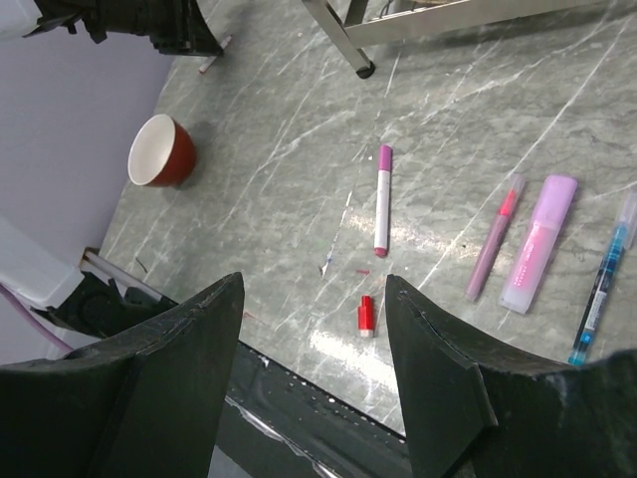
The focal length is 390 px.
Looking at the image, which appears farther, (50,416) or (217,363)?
(217,363)

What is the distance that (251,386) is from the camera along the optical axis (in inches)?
17.92

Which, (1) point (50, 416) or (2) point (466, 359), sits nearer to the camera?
(1) point (50, 416)

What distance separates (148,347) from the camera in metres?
0.081

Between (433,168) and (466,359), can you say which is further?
(433,168)

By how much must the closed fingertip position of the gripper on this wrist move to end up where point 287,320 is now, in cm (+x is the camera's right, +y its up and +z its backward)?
(-4.0, -7.8, -30.5)

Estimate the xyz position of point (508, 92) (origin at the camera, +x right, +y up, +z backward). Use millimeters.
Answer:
(177, 141, -378)

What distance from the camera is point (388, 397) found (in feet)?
1.205

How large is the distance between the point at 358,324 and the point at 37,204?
61.4cm

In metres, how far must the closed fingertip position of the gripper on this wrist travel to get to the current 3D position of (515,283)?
0.236

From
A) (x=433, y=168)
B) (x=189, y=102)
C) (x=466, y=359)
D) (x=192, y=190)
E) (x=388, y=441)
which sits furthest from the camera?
(x=189, y=102)

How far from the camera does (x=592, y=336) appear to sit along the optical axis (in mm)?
289

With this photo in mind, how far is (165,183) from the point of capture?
60.0 centimetres

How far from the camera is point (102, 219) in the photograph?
2.477ft

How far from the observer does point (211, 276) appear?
1.785 ft

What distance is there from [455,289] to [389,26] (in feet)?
0.882

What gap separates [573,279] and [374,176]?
21.7 centimetres

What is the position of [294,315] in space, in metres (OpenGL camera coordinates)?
(-0.037, -0.090, -0.450)

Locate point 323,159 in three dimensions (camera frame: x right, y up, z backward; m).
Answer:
(-0.002, 0.095, -0.484)

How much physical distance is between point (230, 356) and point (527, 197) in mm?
308

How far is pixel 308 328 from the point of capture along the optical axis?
0.436m

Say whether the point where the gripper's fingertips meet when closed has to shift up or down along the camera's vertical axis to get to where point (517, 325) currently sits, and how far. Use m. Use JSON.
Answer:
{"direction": "down", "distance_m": 0.055}

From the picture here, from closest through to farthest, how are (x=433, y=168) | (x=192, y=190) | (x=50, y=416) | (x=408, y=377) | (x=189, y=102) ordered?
1. (x=50, y=416)
2. (x=408, y=377)
3. (x=433, y=168)
4. (x=192, y=190)
5. (x=189, y=102)

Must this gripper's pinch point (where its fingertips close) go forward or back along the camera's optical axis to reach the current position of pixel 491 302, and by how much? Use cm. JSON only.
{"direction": "forward", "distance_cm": 19.0}

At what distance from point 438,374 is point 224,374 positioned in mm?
74

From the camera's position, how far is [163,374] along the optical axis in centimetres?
8.0

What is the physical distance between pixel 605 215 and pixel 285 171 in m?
0.352
